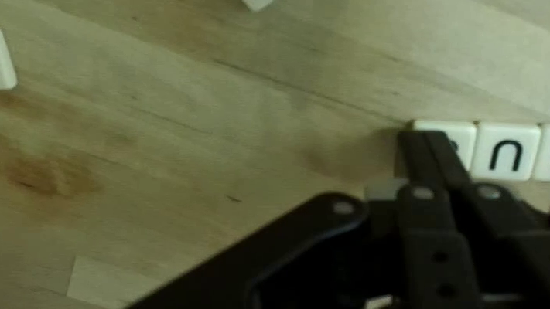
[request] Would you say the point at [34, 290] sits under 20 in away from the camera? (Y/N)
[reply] Y
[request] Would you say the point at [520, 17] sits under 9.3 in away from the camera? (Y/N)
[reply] Y
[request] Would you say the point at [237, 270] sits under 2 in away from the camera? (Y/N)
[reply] N
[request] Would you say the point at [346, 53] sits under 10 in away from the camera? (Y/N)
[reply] Y
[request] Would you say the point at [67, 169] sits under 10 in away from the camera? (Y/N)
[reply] Y
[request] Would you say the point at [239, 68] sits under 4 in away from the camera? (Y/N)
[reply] N
